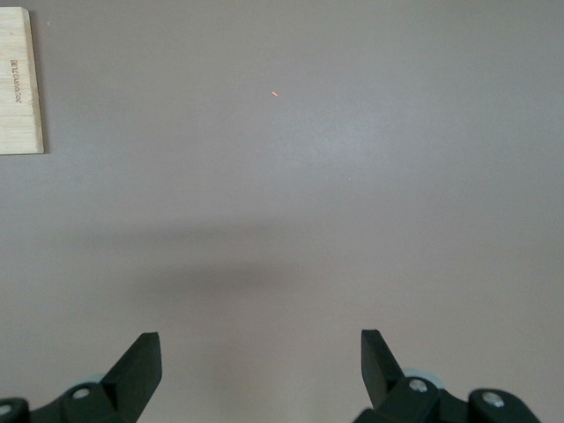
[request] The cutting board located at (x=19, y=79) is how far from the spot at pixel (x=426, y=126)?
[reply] 69.8 cm
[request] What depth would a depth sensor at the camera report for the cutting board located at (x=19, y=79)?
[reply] 57.5 cm
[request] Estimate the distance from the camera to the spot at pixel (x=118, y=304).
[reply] 62.9 cm
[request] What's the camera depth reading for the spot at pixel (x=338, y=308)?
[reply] 62.2 cm
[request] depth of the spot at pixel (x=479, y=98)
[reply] 57.3 cm
